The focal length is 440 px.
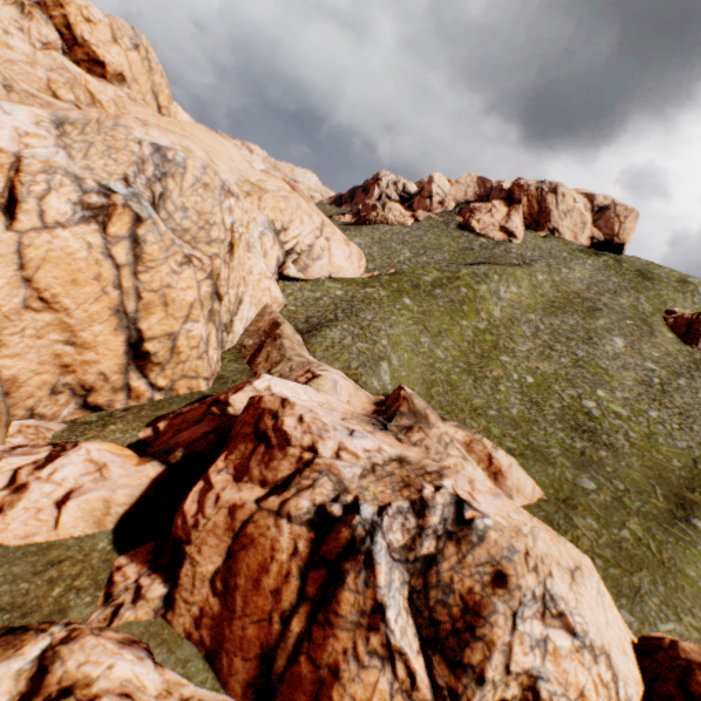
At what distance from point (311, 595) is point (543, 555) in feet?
25.6

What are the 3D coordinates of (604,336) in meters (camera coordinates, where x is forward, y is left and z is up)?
(52.70, -31.85, 1.84)

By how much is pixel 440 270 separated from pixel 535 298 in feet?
47.0

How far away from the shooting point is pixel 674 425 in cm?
3819

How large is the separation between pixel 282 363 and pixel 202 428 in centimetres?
1017

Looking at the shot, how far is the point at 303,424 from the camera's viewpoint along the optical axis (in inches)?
733

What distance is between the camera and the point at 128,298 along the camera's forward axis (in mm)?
24011

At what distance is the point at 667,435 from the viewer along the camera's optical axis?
3649cm

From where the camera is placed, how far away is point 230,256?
30850 millimetres

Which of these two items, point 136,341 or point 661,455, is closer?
point 136,341

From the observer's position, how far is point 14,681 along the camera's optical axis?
12185mm

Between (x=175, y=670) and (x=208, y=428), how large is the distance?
33.3 feet

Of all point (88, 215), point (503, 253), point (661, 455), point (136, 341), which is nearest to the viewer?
point (88, 215)

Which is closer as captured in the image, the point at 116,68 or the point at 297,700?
the point at 297,700

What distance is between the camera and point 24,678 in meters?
12.3

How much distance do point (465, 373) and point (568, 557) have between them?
2527 cm

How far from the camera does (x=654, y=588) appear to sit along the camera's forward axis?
21056 millimetres

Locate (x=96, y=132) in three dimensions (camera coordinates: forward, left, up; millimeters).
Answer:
(23228, 12865, 11188)

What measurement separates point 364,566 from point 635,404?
3816cm

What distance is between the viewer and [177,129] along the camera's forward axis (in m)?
40.0

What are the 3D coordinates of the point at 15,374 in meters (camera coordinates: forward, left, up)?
(21.74, 15.42, -1.07)

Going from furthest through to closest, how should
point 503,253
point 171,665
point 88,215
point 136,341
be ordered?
1. point 503,253
2. point 136,341
3. point 88,215
4. point 171,665
